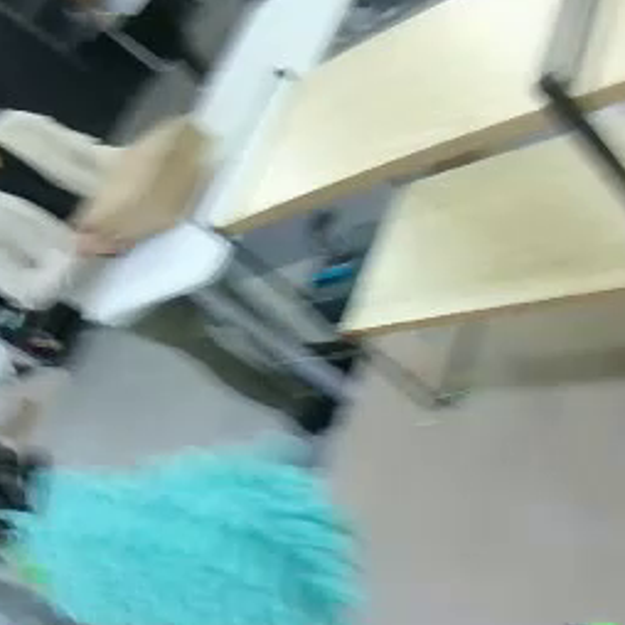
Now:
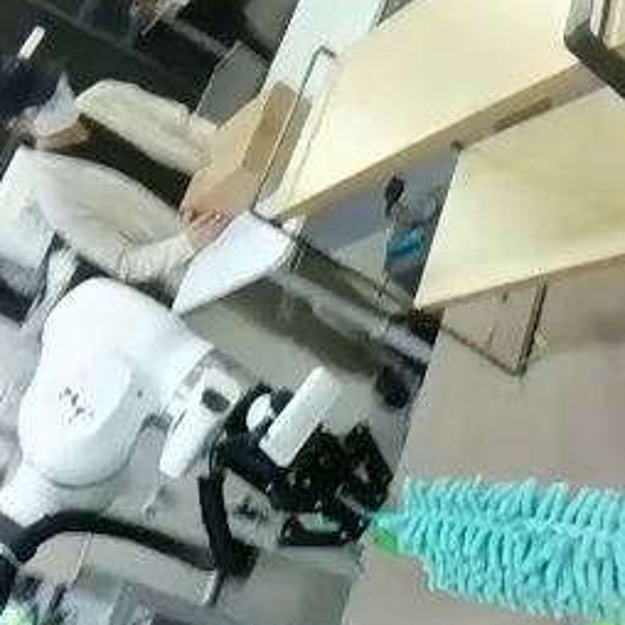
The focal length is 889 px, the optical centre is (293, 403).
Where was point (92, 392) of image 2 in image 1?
moved
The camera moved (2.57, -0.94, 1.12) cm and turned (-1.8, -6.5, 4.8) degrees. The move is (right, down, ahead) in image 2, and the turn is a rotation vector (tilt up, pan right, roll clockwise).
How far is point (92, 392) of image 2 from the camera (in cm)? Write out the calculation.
Same point in image 1: it moved, so can't triangulate
Estimated depth ≈ 67.9 cm
